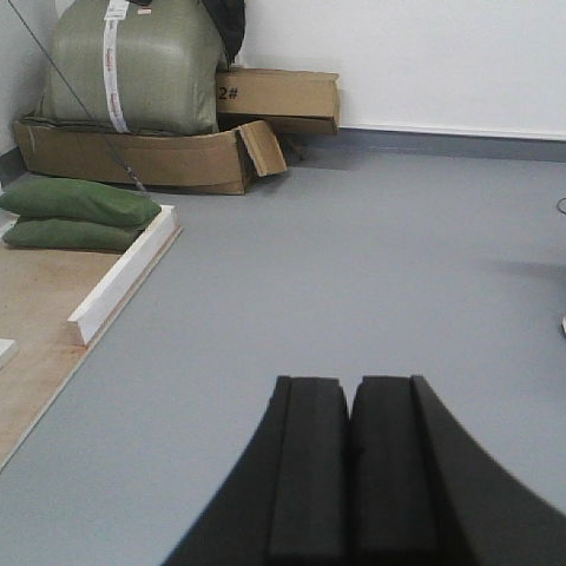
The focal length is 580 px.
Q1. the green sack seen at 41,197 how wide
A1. 0.12 m

